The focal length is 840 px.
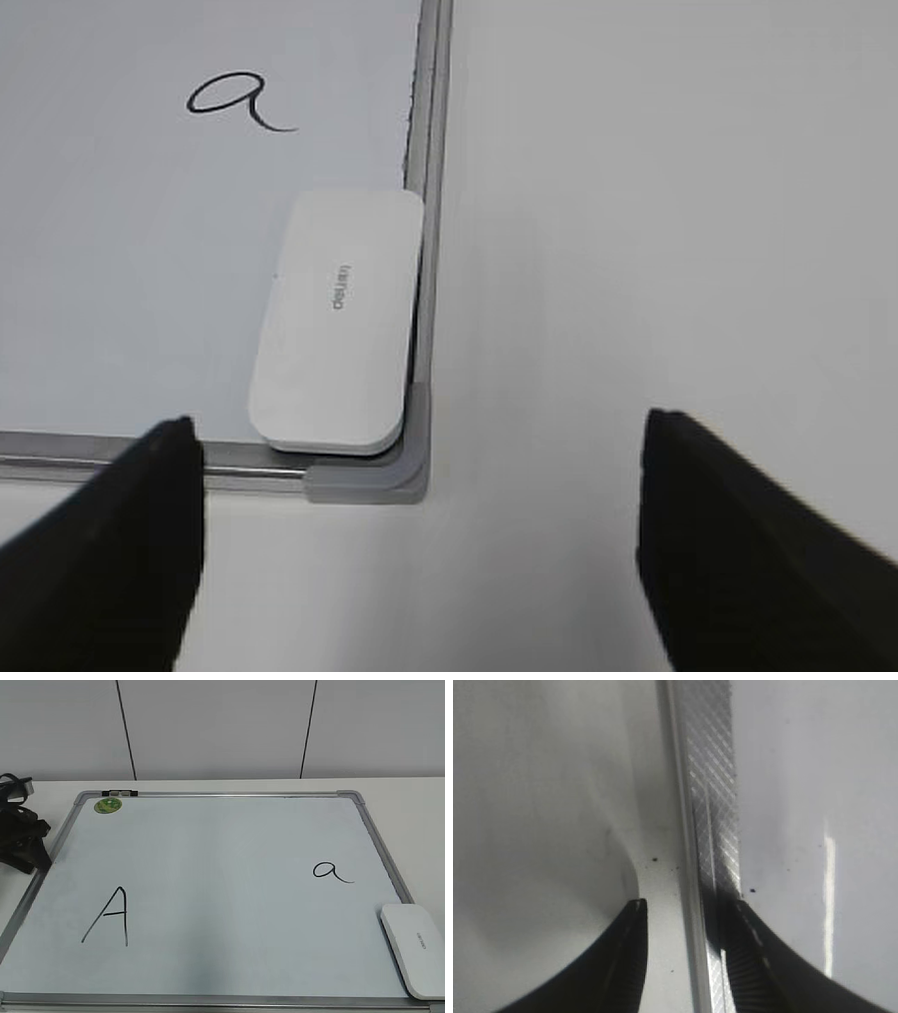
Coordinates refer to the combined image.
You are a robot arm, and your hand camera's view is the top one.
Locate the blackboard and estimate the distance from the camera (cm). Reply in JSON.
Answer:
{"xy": [81, 258], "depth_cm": 40.1}

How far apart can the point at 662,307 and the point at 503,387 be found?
0.086m

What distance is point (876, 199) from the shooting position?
42.7cm

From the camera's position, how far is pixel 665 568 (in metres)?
0.111

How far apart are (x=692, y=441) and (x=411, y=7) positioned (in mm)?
451

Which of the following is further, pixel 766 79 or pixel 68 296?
pixel 766 79

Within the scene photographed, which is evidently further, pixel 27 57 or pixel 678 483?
pixel 27 57

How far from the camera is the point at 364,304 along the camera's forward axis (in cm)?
35.0

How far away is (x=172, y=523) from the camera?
106 mm

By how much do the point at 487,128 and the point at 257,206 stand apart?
0.437ft

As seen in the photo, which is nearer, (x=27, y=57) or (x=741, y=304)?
(x=741, y=304)

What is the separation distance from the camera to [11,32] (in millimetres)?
492

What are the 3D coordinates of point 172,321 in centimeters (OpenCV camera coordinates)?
(-12.7, -0.7, 38.2)

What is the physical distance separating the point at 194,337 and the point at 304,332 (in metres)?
0.066

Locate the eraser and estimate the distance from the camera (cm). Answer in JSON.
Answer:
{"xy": [337, 323], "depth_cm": 34.6}

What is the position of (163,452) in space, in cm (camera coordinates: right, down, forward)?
(-3.5, 1.4, 10.4)

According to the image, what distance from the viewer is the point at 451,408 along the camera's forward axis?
36.6cm

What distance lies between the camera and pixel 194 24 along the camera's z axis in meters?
0.495

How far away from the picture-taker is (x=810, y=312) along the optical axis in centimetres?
39.1
